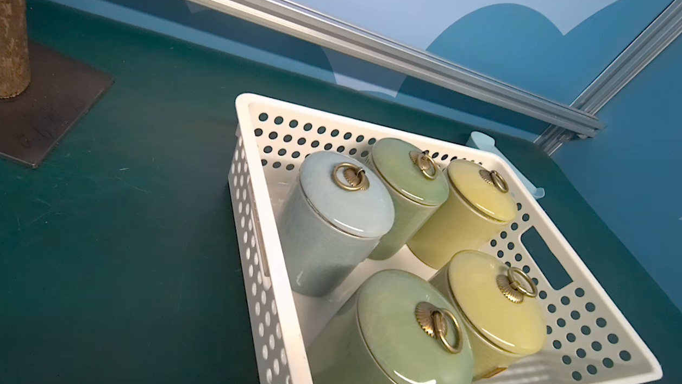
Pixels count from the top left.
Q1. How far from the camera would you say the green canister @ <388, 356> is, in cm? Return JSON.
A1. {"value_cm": 18.9}

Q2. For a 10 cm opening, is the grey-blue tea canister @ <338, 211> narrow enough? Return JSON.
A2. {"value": true}

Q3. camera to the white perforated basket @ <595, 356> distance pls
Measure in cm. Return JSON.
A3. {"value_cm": 33.3}

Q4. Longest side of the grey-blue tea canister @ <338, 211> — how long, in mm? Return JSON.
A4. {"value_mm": 105}

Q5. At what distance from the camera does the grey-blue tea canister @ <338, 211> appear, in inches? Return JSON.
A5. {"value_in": 9.6}

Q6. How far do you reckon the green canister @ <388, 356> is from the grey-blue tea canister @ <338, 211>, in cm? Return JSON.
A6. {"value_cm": 9.1}

